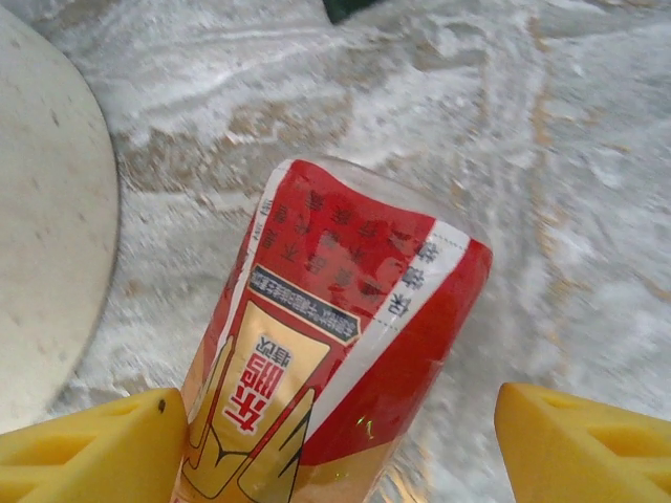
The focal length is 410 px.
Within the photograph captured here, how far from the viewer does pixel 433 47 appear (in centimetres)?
14.6

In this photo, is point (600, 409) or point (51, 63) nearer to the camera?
point (600, 409)

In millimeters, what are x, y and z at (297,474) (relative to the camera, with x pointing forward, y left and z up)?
(83, 8, -45)

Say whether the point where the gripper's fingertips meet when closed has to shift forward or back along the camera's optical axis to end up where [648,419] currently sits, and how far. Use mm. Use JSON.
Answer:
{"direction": "back", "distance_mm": 22}

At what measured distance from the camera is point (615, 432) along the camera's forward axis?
7.0 cm

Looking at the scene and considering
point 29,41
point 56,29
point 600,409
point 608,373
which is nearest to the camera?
point 600,409

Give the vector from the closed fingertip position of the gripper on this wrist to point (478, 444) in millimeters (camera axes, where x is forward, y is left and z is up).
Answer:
(33, -43, -25)

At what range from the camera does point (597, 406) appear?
0.077 m

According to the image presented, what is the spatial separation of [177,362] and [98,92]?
124 millimetres

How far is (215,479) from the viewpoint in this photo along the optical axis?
8.6cm

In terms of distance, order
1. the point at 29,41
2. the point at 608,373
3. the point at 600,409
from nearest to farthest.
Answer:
the point at 600,409 → the point at 608,373 → the point at 29,41

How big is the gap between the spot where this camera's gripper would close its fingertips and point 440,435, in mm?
53

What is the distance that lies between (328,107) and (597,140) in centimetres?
9.1

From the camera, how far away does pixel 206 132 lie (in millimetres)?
164

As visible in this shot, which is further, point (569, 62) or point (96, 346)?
point (96, 346)

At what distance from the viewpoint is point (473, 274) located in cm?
8.0

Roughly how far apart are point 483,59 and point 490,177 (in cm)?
4.3

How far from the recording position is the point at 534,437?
77 mm

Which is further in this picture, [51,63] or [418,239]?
[51,63]

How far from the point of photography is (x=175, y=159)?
16.6 cm

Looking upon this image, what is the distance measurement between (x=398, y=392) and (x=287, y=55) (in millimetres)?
135

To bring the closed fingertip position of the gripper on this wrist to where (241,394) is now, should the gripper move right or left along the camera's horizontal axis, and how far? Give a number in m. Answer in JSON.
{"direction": "left", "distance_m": 0.021}

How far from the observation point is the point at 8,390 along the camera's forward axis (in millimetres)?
137

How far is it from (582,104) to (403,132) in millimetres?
58

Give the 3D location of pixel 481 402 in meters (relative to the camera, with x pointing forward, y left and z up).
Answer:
(0.128, -0.045, -0.047)

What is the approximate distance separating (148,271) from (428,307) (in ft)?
0.409

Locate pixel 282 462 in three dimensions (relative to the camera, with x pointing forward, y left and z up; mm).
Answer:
(83, 11, -43)
